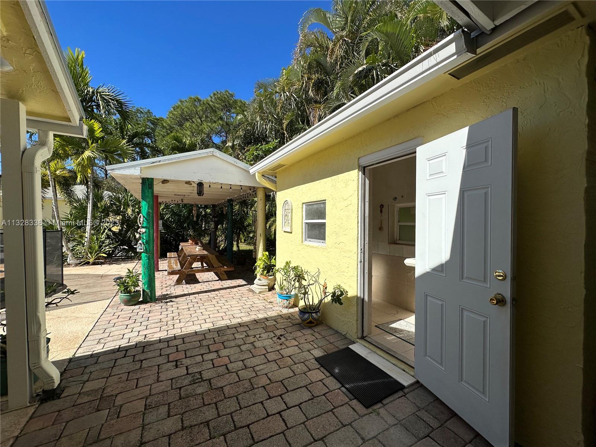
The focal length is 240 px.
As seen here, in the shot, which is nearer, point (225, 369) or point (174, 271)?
point (225, 369)

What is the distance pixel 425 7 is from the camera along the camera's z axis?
20.5ft

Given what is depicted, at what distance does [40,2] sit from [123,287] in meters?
4.98

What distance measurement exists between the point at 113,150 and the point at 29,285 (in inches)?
315

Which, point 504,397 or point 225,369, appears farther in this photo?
point 225,369

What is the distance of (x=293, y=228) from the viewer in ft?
18.0

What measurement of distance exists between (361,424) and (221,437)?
119 cm

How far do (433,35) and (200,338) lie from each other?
8830 mm

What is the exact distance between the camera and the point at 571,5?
1464mm

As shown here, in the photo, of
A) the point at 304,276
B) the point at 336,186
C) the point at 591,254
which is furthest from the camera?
the point at 304,276

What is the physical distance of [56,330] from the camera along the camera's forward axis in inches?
157

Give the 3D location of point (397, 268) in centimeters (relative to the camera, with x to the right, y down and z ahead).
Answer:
(206, 92, 505)

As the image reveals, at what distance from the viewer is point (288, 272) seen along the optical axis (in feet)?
17.0

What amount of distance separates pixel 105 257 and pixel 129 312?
301 inches

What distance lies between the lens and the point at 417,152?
260cm

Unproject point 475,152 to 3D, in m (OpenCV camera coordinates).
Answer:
(1.47, -0.59, 2.01)

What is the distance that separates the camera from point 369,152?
133 inches

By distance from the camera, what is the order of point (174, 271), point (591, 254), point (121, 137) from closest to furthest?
point (591, 254)
point (174, 271)
point (121, 137)

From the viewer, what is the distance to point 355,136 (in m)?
3.64

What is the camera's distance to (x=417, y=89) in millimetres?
2406

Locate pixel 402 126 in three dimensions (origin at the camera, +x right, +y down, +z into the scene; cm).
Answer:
(125, -117, 293)

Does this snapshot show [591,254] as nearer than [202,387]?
Yes

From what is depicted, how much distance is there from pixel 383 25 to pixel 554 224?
7.54 meters
